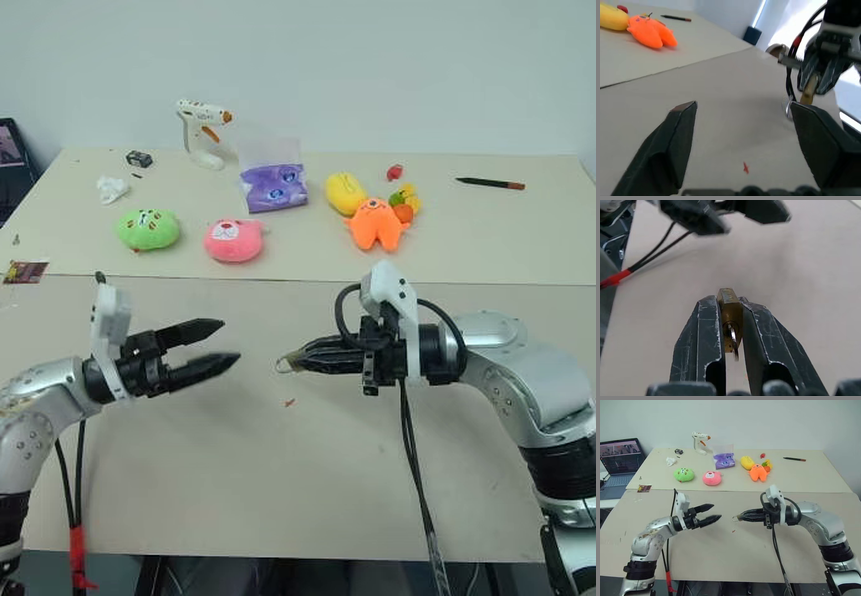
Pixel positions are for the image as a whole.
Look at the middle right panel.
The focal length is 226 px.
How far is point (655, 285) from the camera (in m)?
0.326
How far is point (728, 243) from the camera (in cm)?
35.3
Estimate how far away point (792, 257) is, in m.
0.296
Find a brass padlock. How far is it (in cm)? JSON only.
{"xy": [728, 308], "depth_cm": 9.0}
